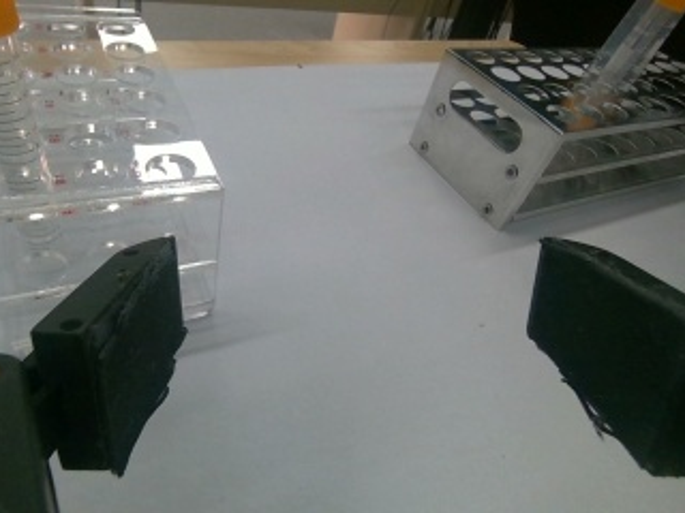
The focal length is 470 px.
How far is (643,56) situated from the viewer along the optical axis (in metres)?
0.347

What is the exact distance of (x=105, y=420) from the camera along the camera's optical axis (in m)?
0.064

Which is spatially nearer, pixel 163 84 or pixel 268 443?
pixel 268 443

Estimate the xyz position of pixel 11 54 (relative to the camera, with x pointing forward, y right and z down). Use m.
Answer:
(0.127, -0.096, -0.059)

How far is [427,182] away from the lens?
32.6cm

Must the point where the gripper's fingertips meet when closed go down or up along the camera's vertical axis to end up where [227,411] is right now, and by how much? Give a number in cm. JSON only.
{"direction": "down", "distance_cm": 5.9}

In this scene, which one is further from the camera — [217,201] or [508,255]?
[508,255]

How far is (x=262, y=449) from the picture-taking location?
0.171m

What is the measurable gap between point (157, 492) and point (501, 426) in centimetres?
14.1

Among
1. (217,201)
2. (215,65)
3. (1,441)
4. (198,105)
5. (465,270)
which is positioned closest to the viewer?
(1,441)

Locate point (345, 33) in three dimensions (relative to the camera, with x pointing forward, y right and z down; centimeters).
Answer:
(219.7, 1.2, -105.8)

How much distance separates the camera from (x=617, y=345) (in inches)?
3.14

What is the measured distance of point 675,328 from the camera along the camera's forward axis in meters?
0.070

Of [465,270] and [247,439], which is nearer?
[247,439]

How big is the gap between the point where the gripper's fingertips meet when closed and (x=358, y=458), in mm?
101

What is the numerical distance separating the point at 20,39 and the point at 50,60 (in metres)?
0.023

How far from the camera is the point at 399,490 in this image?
6.86 inches

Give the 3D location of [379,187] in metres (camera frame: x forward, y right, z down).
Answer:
(0.309, 0.024, -0.046)

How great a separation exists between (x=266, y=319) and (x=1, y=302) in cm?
10.4

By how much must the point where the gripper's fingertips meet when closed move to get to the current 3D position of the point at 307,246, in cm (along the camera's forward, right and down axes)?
(14.1, -2.1, -0.7)

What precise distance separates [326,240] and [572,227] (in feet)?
0.592

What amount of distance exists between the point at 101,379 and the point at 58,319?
0.010 m

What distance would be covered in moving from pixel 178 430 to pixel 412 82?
0.376m

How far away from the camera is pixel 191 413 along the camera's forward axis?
174mm

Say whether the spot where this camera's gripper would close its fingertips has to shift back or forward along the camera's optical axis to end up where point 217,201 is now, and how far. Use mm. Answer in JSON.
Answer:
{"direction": "forward", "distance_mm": 58}

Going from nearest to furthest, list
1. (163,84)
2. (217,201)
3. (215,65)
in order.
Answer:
(217,201) < (163,84) < (215,65)

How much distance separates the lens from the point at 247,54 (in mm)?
449
